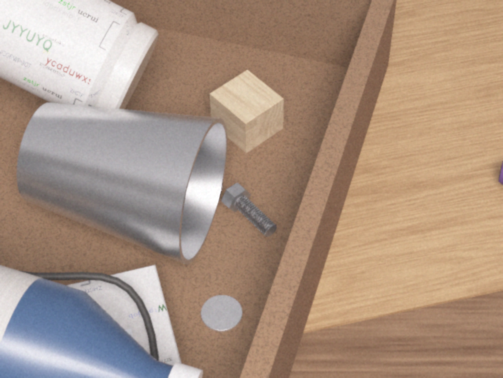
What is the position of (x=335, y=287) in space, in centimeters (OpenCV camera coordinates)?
(5.1, 6.0, 64.4)

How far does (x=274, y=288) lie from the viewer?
0.555m

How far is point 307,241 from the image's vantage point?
1.882ft

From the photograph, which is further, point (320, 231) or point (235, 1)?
point (235, 1)

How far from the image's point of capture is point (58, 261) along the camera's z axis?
0.654 metres

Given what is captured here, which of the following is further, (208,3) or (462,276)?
(208,3)

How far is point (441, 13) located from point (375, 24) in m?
0.135

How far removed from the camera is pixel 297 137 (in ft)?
2.350

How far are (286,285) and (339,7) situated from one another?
9.43 inches

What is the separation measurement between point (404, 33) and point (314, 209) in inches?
9.65

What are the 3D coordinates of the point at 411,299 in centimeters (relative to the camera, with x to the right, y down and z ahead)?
(9.6, 6.6, 63.8)

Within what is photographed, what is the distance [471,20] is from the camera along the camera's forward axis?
791 millimetres

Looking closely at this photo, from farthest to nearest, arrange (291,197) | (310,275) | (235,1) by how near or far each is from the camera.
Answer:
(235,1) → (291,197) → (310,275)

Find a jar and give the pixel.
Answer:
(74, 50)

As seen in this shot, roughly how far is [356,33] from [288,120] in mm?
77

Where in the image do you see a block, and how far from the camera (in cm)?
(247, 110), 69.1 cm

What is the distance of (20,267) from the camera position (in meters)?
0.652

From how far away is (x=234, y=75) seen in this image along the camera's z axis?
29.66 inches

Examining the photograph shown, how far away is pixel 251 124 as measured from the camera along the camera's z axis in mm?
690
